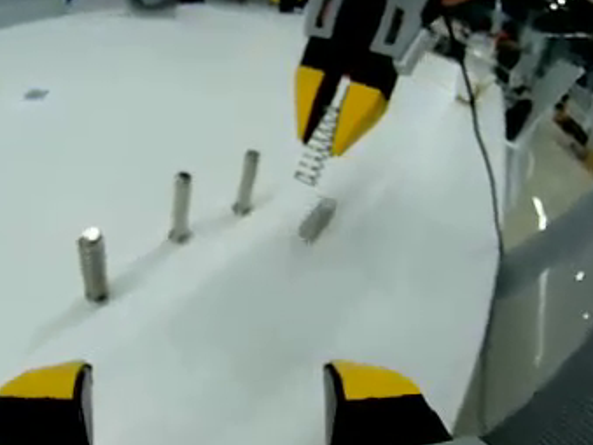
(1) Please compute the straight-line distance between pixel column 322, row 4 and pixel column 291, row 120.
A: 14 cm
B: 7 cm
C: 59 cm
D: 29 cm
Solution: D: 29 cm
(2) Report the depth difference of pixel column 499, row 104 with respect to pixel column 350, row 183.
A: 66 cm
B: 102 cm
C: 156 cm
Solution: A: 66 cm
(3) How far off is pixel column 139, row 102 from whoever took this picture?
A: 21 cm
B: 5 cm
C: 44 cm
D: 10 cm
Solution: C: 44 cm
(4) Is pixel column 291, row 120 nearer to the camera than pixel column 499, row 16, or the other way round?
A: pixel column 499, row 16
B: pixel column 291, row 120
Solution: B: pixel column 291, row 120
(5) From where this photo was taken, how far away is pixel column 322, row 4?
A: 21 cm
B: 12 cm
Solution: A: 21 cm
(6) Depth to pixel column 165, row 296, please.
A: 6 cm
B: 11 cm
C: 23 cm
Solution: C: 23 cm
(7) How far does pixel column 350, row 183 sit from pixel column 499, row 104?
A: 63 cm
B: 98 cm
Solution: B: 98 cm
